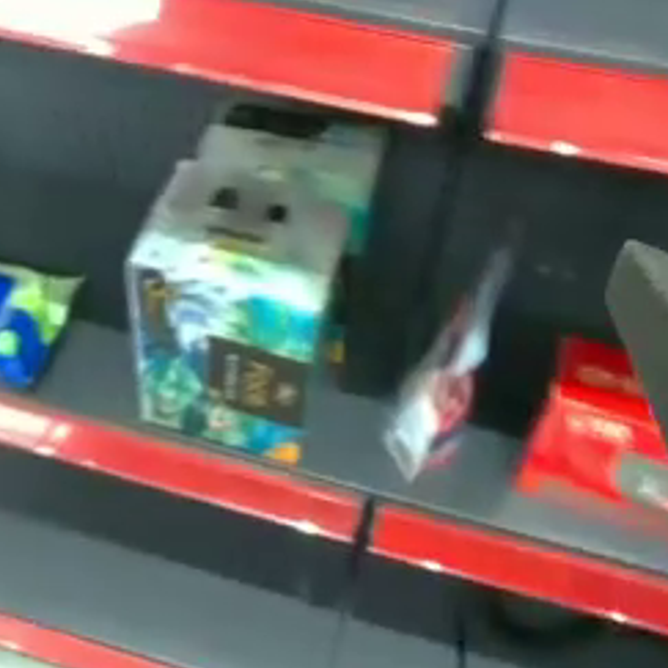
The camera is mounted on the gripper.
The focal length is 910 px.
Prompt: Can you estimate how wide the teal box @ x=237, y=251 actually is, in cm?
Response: About 13.6 cm, judging by the image.

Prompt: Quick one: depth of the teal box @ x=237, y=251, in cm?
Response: I'd say 60.8 cm.

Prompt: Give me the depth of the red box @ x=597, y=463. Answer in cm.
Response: It's 65.7 cm away.

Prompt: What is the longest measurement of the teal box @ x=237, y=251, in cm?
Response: 20.9 cm end to end.

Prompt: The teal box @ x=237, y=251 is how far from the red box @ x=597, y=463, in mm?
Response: Around 307 mm.

